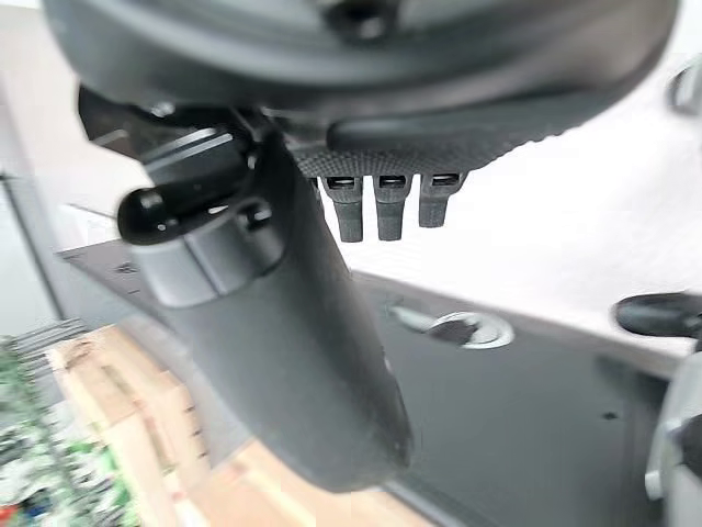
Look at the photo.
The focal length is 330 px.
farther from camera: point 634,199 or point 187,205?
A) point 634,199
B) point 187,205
A)
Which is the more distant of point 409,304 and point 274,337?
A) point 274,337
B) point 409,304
B)
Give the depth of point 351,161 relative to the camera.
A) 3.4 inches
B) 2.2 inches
A)
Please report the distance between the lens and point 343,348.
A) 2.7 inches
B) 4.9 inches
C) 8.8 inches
A)
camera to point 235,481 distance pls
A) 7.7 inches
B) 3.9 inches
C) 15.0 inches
C)
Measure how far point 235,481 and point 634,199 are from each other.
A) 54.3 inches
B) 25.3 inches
B)
